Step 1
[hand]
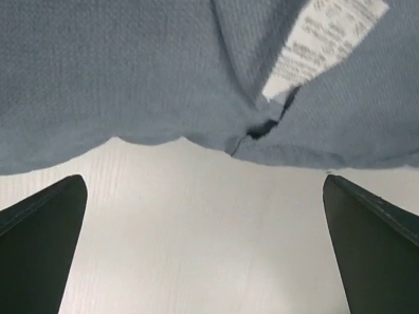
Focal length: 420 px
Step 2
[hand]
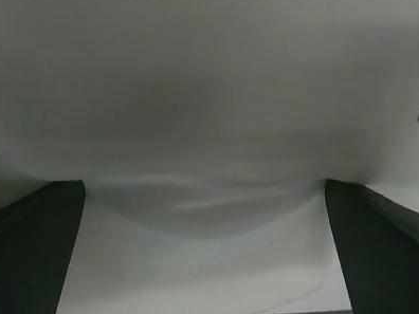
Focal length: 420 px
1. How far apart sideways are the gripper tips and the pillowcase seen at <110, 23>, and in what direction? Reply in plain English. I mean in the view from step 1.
About 1.7 in left, I think.
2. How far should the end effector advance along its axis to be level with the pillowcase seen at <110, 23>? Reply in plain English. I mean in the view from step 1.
About 3.3 in, forward only.
